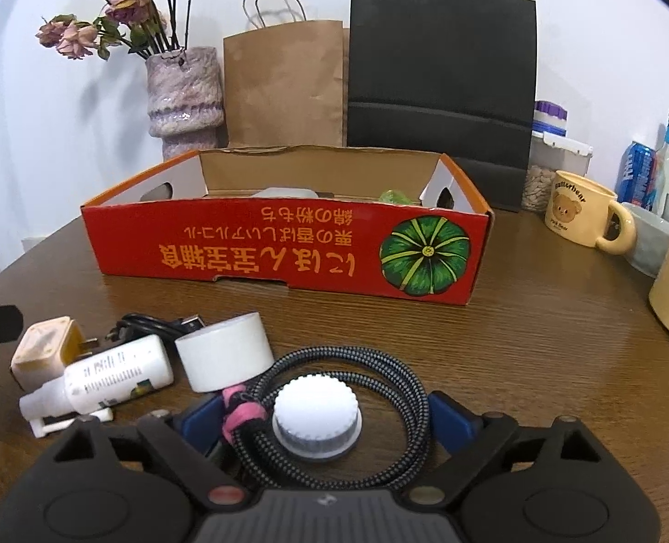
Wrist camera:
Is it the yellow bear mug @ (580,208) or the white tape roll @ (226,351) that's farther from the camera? yellow bear mug
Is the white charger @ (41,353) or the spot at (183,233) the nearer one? white charger @ (41,353)
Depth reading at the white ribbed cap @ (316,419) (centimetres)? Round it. 12
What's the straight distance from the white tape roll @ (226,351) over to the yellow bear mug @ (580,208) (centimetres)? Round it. 42
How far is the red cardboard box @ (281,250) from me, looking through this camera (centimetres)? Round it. 23
